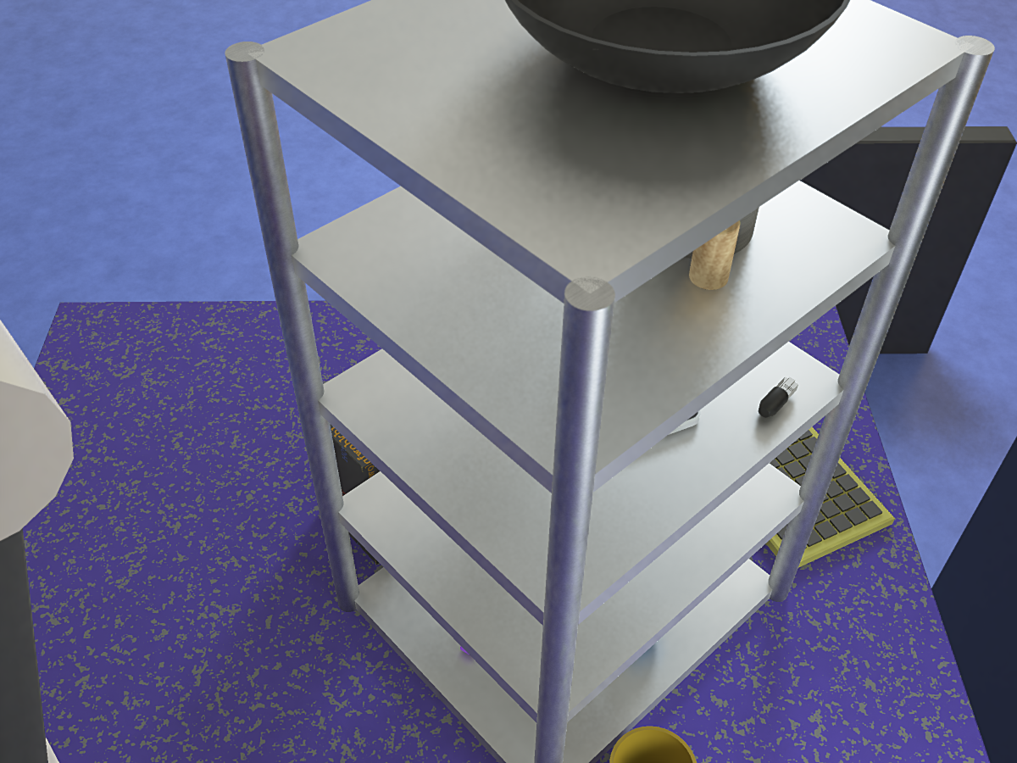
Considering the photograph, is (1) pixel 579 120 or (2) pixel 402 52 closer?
(1) pixel 579 120

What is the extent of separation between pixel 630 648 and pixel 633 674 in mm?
151

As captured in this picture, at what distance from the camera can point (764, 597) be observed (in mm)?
1002

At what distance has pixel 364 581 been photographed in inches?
39.69

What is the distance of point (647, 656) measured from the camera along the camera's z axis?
3.142 ft

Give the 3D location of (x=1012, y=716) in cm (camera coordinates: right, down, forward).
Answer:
(74.2, 49.4, 155.8)

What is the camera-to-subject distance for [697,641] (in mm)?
969

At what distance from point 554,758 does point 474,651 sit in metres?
0.10

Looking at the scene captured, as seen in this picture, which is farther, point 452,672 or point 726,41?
point 452,672

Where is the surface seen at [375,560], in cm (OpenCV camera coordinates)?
(-13.1, 17.6, 103.7)

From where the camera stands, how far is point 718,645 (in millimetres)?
980

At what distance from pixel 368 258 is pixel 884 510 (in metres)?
0.65

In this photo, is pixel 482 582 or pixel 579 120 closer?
pixel 579 120

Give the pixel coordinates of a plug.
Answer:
(777, 397)

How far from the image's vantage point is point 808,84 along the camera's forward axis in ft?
1.87

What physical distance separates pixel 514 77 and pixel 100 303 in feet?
2.88

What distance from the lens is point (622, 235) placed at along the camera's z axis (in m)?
0.48

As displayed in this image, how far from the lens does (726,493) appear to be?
29.26 inches
